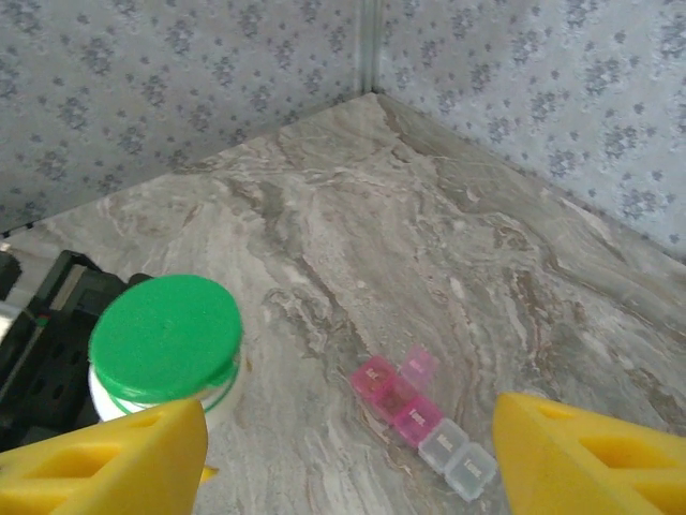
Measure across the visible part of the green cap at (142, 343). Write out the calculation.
Real size ≈ 4.0 cm
Edge pixels: (88, 355), (240, 322)
Apparent size = √((240 - 88)² + (355 - 322)²) = 156 px
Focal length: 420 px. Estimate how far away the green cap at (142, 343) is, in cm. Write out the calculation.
Depth = focal length · real size / apparent size = 420 · 4.0 / 156 = 10.8 cm
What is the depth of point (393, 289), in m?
0.497
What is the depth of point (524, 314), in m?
0.473
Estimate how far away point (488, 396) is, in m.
0.408
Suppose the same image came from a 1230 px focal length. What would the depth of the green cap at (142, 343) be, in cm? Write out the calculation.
Depth = focal length · real size / apparent size = 1230 · 4.0 / 156 = 31.5 cm
